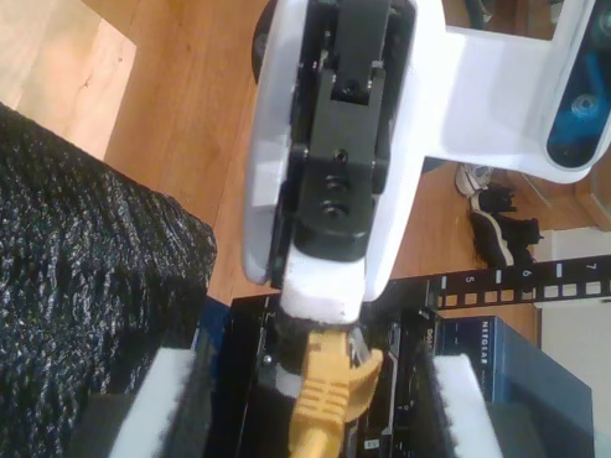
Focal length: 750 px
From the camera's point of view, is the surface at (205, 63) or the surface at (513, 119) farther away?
surface at (205, 63)
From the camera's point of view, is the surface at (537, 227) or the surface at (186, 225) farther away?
surface at (537, 227)
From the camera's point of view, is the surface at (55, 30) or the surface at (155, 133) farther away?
surface at (155, 133)
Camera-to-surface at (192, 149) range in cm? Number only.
185
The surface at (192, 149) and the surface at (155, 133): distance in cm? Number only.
12
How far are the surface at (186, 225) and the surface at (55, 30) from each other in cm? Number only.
20
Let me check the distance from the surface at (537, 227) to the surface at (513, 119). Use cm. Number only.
331
